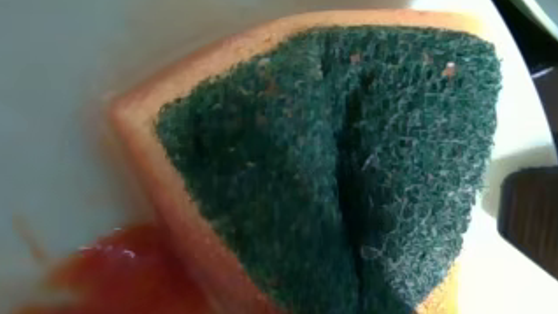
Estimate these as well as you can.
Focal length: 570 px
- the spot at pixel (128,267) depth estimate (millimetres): 94
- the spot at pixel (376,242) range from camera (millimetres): 78
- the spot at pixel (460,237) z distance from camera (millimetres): 81
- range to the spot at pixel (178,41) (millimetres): 91
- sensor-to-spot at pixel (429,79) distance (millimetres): 76
